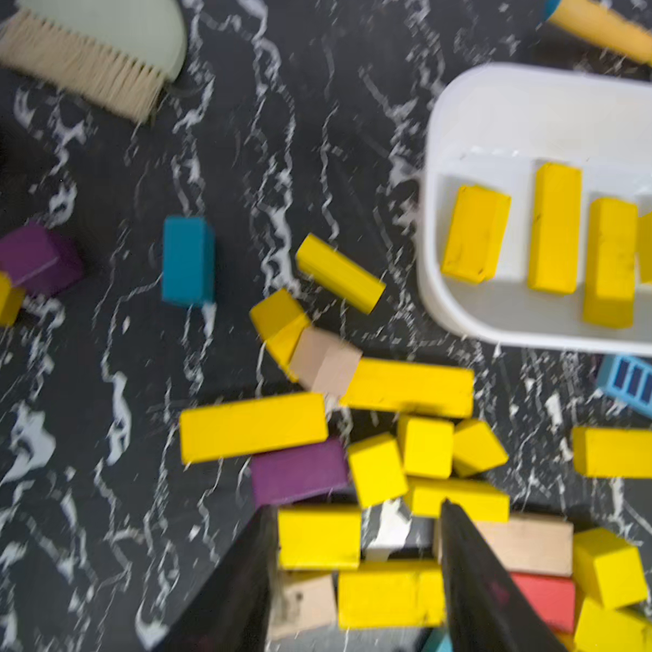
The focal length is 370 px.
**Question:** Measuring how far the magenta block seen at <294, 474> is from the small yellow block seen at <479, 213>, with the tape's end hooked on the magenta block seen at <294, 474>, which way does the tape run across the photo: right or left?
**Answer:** right

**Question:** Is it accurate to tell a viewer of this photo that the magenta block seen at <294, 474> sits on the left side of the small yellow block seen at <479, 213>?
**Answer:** yes

